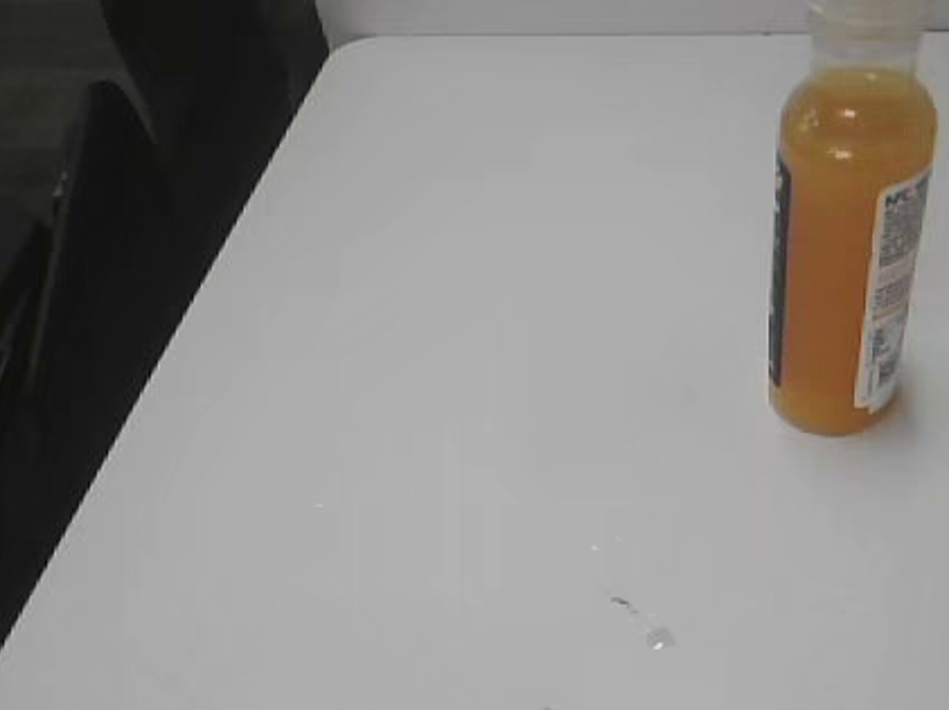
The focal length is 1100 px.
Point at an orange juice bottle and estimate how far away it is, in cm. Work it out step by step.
Pixel: (857, 125)
Edges: (777, 212), (921, 219)
Apparent size = sqrt((921 - 777)^2 + (219 - 212)^2) = 144 px
Physical size: about 4.8 cm
Distance = focal length * physical size / apparent size = 1100 * 4.8 / 144 = 36.7 cm
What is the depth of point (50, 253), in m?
0.683
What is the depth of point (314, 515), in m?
0.447
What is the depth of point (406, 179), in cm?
58.6
